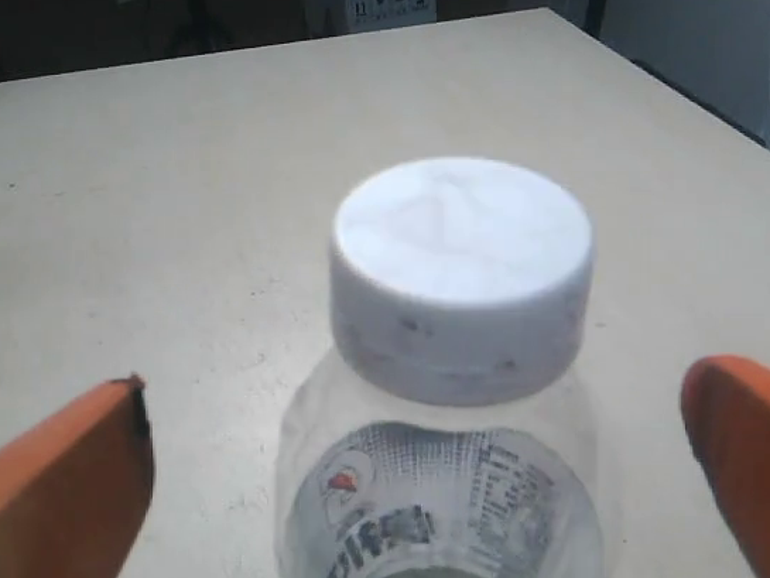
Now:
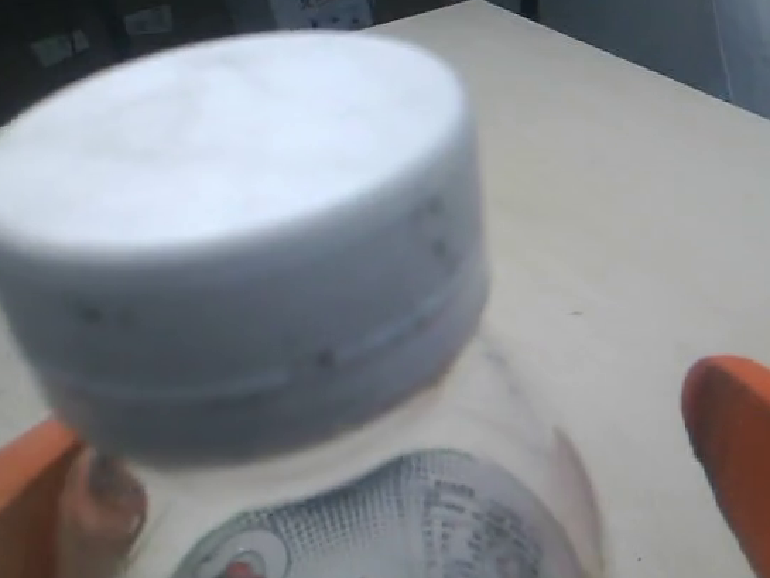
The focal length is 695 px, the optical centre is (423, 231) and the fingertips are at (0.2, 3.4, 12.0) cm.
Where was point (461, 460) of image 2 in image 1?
[521, 437]
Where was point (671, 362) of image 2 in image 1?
[673, 370]
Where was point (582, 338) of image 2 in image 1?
[600, 345]
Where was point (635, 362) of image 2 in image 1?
[642, 372]
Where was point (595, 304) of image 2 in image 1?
[616, 317]
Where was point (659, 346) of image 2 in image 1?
[665, 361]
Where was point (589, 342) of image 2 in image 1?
[605, 350]
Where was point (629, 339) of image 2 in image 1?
[640, 352]
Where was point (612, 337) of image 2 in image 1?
[626, 348]
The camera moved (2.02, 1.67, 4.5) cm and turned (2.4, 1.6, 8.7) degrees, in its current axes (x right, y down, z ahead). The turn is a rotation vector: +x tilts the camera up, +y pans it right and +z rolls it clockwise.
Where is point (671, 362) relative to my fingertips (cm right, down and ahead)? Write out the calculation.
In image 1: (673, 370)
Lens distortion: small
With the camera's turn undone = (673, 370) rotated by (-2.4, -1.6, -8.7) degrees = (674, 361)
Parallax in x = 674 - 671 = 3 px, too small to triangulate
Estimated depth ≈ 33.6 cm
Right of the camera = (x - centre x) × depth / focal length = (671 - 423) × 33.6 / 695 = 12.0 cm
Down from the camera = (y - centre y) × depth / focal length = (362 - 231) × 33.6 / 695 = 6.3 cm
From the fingertips = (right, down, depth) - fingertips = (12.0, 6.3, 33.6) - (0.2, 3.4, 12.0) = (11.8, 2.9, 21.6) cm
If I closed now, would that point be between the fingertips? no
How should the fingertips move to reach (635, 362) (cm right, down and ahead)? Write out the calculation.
In image 1: (642, 372)
Lens distortion: small
With the camera's turn undone = (642, 372) rotated by (-2.4, -1.6, -8.7) degrees = (644, 368)
Parallax in x = 644 - 635 = 9 px, too small to triangulate
Estimated depth ≈ 33.7 cm
Right of the camera = (x - centre x) × depth / focal length = (635 - 423) × 33.7 / 695 = 10.3 cm
Down from the camera = (y - centre y) × depth / focal length = (362 - 231) × 33.7 / 695 = 6.4 cm
From the fingertips = (right, down, depth) - fingertips = (10.3, 6.4, 33.7) - (0.2, 3.4, 12.0) = (10.1, 3.0, 21.7) cm
If I closed now, would that point be between the fingertips? no
